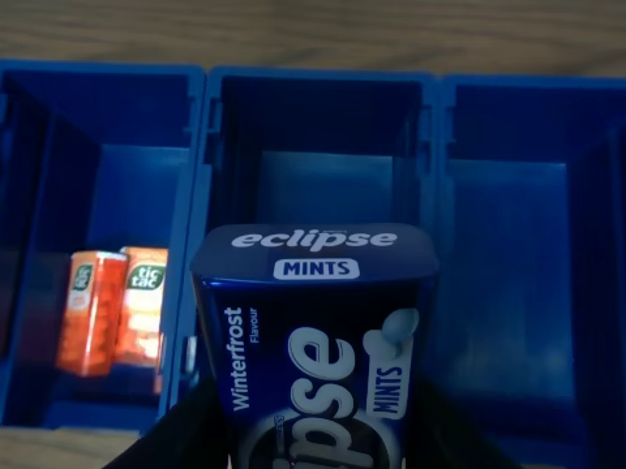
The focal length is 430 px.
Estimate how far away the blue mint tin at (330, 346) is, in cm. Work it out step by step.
Physical size ~ 3.3 cm
Edges: (208, 346), (419, 346)
Apparent size = 419 - 208 = 211 px
Distance from the camera = focal length * physical size / apparent size = 430 * 3.3 / 211 = 6.7 cm
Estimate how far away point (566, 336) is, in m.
0.231
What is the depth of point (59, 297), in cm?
22.2
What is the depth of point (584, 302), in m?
0.222
